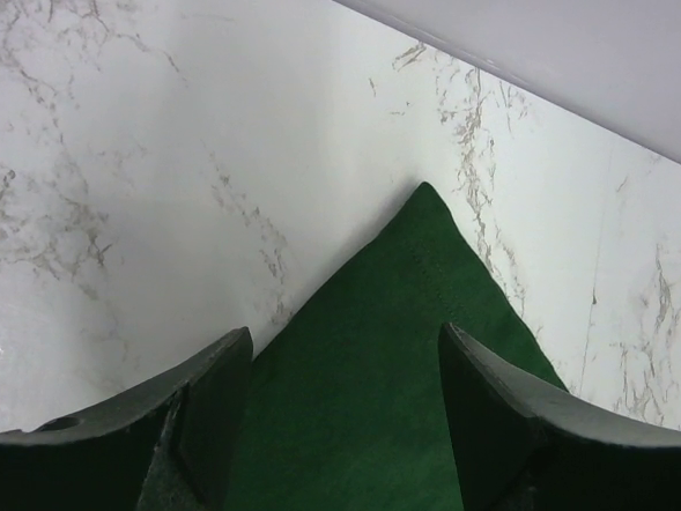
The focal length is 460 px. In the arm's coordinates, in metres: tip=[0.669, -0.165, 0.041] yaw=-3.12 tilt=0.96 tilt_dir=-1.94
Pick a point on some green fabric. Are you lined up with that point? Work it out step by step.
Green fabric: at (345, 468)
Where the gripper would land if lowered vertically: (321, 330)
Offset right in the picture ≈ 0.009 m
Offset up in the picture ≈ -0.053 m
Picture right, in the arm's axes = (cos(yaw), sin(yaw)) = (cos(-3.12), sin(-3.12)) = (-1.000, -0.022)
Picture up, in the arm's axes = (-sin(yaw), cos(yaw)) = (0.022, -1.000)
Move = offset right × picture right + offset up × picture up = 0.009 × (-1.000, -0.022) + (-0.053) × (0.022, -1.000) = (-0.010, 0.053) m
Target = tip + move = (0.669, -0.165) + (-0.010, 0.053) = (0.659, -0.112) m
Length of the move = √((-0.010)² + 0.053²) = 0.054 m
Lined up (within 0.02 m)? 0.054 ≥ 0.02, so no
